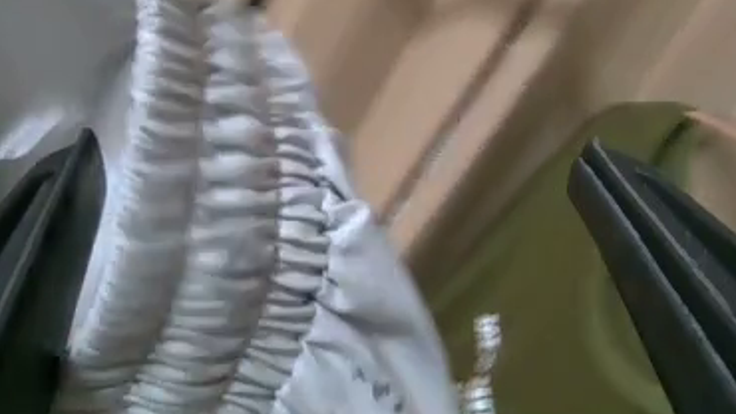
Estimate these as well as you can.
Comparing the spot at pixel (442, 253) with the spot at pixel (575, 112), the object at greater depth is the spot at pixel (442, 253).
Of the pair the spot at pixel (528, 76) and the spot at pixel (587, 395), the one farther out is the spot at pixel (528, 76).
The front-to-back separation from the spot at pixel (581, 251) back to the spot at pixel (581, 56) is 10.3 cm.
